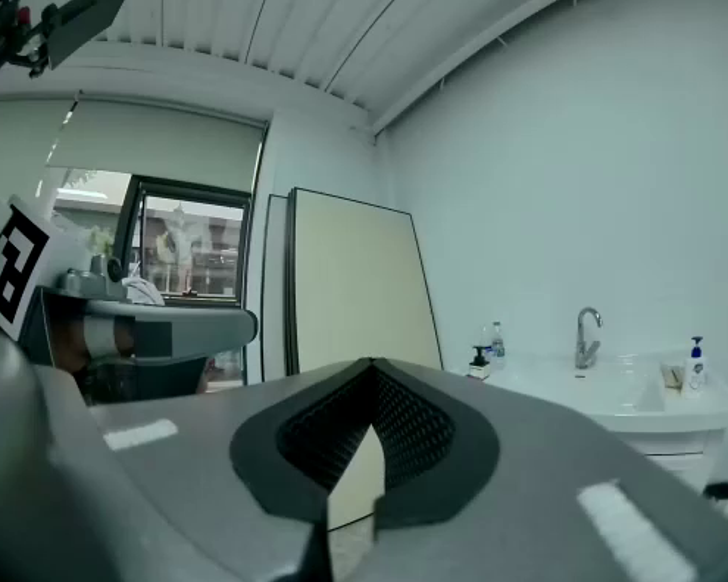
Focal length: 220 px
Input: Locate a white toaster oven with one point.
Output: I'd need a view that shows the white toaster oven, and this one doesn't.
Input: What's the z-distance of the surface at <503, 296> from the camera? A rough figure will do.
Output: 1108 millimetres
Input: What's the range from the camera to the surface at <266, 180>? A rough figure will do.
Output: 1367 millimetres
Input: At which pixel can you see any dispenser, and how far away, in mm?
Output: <478, 359>, 964 millimetres
